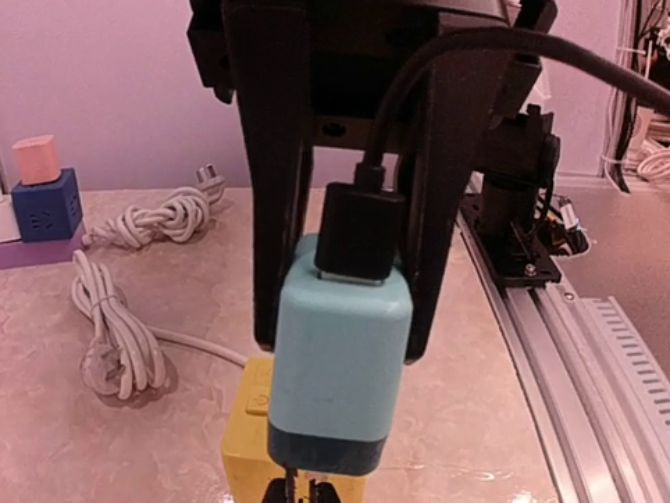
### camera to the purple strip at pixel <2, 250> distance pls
Seen from the camera, the purple strip at pixel <2, 250> lies at a depth of 44.6cm.

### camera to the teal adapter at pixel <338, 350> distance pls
Seen from the camera, the teal adapter at pixel <338, 350> lies at a depth of 9.0cm.

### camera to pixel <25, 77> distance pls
Seen from the camera, pixel <25, 77> lies at a depth of 63.7cm.

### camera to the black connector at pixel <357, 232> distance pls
Seen from the camera, the black connector at pixel <357, 232> lies at a depth of 9.2cm.

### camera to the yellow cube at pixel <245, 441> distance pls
Seen from the camera, the yellow cube at pixel <245, 441> lies at a depth of 18.4cm.

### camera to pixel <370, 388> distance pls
Seen from the camera, pixel <370, 388> lies at a depth of 9.3cm.

